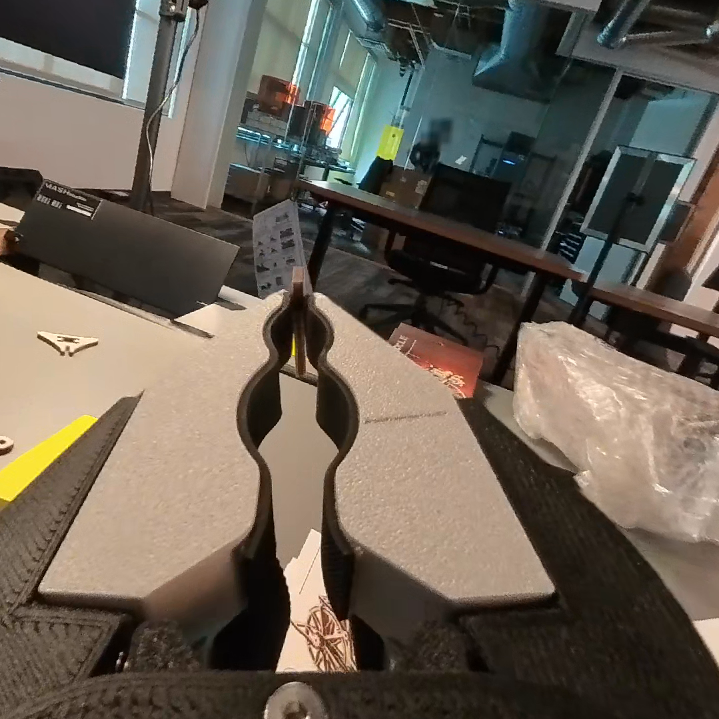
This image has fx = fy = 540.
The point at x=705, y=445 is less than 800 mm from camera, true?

Yes

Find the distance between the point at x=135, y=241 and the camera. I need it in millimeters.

558 mm or so.

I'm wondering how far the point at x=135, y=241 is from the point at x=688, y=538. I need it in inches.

Roughly 21.6 in.

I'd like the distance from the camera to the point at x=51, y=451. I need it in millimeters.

I'd say 242 mm.

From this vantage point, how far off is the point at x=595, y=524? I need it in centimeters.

Maybe 7.8 cm.

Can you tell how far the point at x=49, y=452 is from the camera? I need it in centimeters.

About 24.1 cm.

